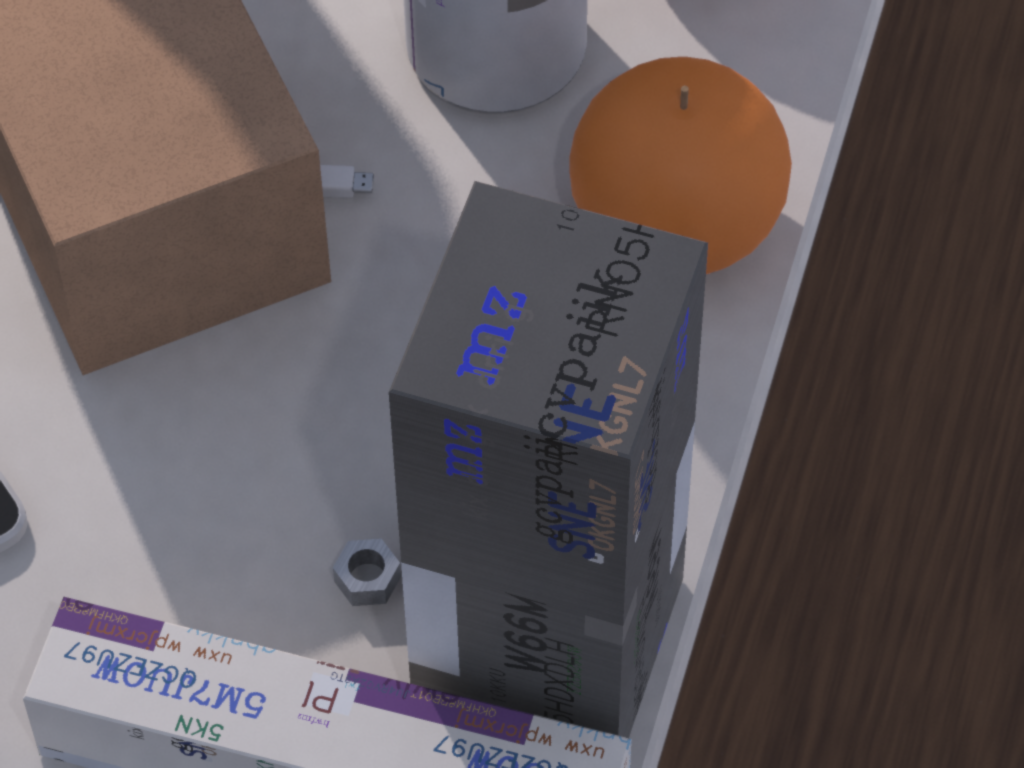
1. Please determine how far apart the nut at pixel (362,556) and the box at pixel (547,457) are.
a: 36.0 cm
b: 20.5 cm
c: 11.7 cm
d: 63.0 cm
b
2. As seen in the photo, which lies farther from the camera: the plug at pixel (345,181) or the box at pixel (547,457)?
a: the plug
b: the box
a
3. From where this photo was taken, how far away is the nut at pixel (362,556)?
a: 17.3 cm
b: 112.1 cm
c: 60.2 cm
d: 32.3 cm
b
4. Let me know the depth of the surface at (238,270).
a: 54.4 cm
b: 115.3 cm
b
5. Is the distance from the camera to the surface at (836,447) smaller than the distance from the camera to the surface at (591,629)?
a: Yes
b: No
b
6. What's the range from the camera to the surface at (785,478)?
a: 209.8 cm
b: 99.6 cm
a
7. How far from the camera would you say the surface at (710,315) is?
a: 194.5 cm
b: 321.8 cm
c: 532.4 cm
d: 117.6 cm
d
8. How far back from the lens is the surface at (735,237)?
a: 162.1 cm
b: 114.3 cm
b
